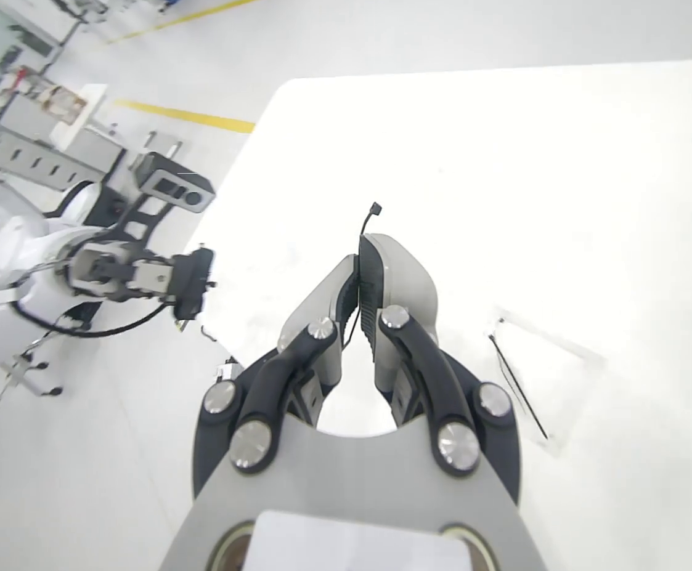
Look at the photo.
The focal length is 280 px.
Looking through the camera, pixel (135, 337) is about 202 cm away.
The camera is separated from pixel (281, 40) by 208 cm.
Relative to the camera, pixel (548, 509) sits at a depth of 26 cm.
